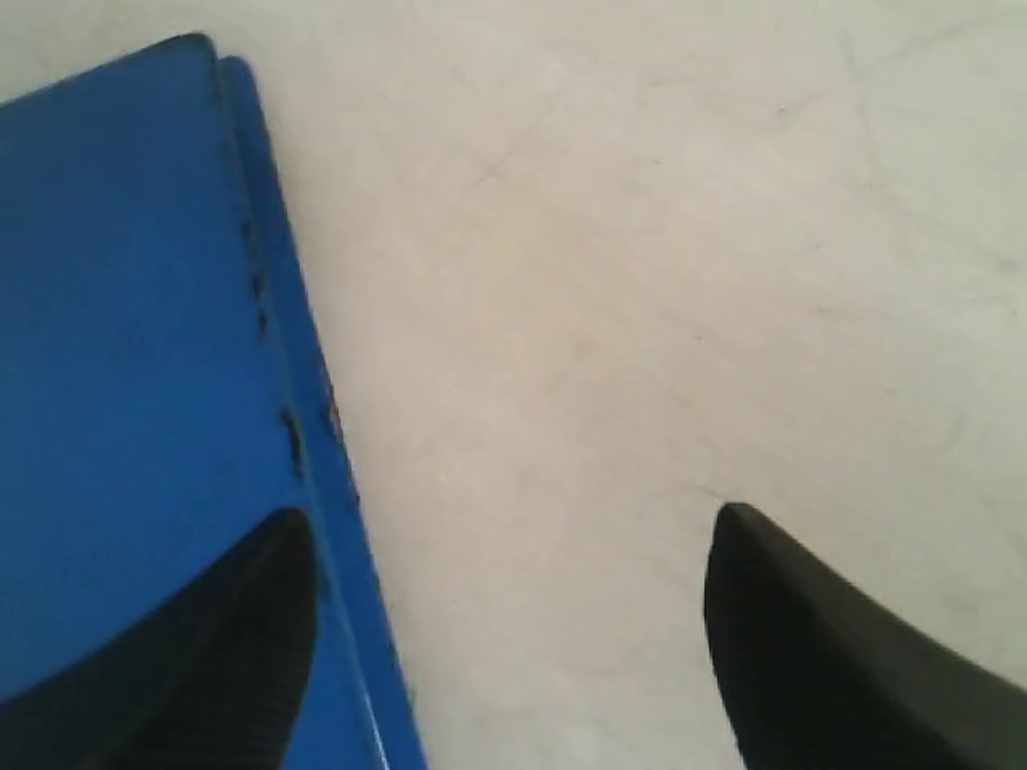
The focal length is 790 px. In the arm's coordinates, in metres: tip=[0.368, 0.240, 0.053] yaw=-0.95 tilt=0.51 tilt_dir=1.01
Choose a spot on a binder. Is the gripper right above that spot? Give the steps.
Binder: at (130, 352)
Spot straight below the gripper: (559, 521)
Gap right in the image ≈ -0.100 m
Gap up in the image ≈ 0.037 m
Image right, in the arm's axes = (cos(yaw), sin(yaw)) = (cos(-0.95), sin(-0.95)) = (0.582, -0.813)
Image up, in the arm's axes = (-sin(yaw), cos(yaw)) = (0.813, 0.582)
Move = gap right × image right + gap up × image up = -0.100 × (0.582, -0.813) + 0.037 × (0.813, 0.582) = (-0.028, 0.103) m
New position = tip + move = (0.368, 0.240) + (-0.028, 0.103) = (0.340, 0.343) m
Distance to move = √((-0.028)² + 0.103²) = 0.107 m
Lined up (within 0.02 m)? 0.107 ≥ 0.02, so no
